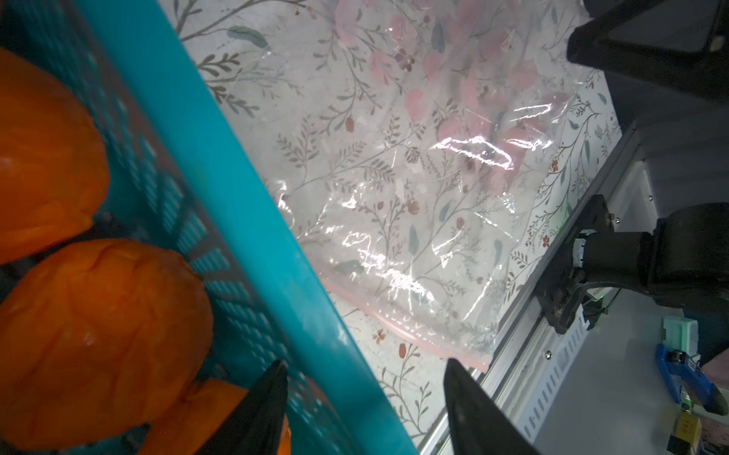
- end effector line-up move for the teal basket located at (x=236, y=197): left by 3.5 cm; up by 6.3 cm
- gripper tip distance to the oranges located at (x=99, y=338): 9.6 cm
